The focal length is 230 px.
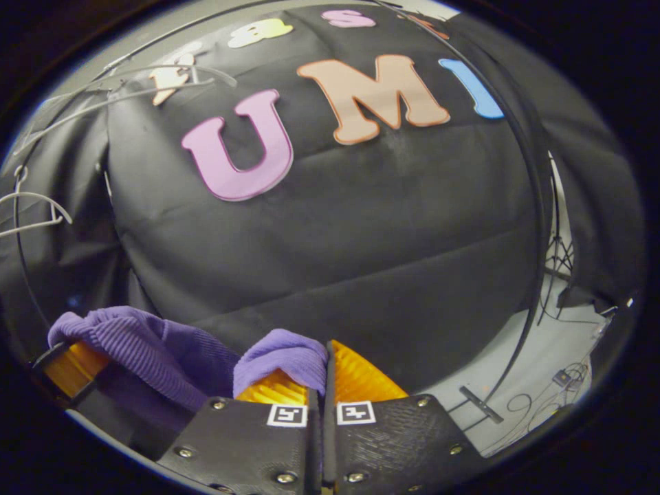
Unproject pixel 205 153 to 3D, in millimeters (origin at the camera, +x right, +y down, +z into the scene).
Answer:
(-323, -285, 465)

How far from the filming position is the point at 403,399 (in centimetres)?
6.3

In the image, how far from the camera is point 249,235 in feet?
1.671

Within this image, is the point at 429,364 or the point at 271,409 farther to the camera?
the point at 429,364

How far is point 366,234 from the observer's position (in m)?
0.501

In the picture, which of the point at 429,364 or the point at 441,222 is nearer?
the point at 441,222

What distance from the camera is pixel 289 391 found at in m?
0.079

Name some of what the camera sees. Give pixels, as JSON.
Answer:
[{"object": "pale floor", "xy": [551, 371]}]

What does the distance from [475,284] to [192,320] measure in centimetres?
80.5

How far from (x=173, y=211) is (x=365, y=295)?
547 millimetres

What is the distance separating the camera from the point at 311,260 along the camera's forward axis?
51.2 centimetres

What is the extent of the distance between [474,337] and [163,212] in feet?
3.413

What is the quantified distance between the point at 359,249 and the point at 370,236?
4.3 centimetres

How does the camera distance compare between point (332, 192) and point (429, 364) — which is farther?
point (429, 364)

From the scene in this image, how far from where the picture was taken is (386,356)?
1.829 ft

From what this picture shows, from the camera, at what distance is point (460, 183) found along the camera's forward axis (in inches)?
18.45

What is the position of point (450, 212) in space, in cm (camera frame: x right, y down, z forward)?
(30.2, -9.9, 48.5)

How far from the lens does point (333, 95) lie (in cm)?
40.6
